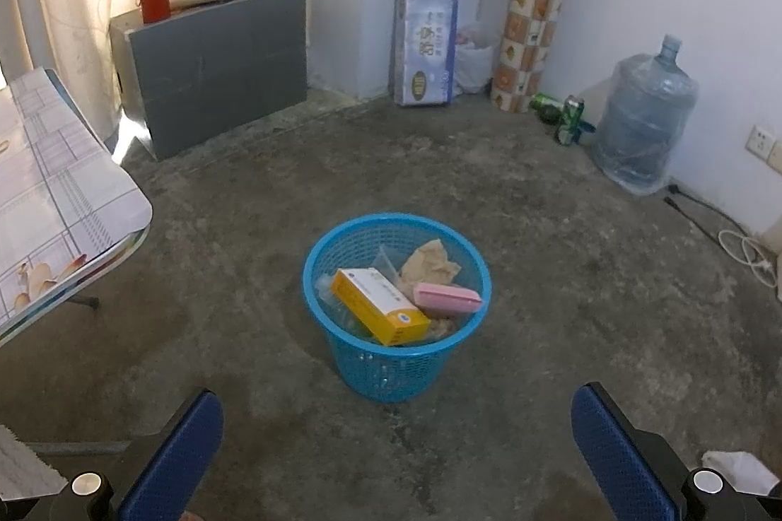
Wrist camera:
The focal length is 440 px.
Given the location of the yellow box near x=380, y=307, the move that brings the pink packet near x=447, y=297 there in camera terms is 8.1 cm to the left, 0.9 cm down and 3.0 cm back.
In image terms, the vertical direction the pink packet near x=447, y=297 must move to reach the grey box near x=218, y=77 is up.
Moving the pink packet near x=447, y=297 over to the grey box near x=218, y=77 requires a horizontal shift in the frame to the left.
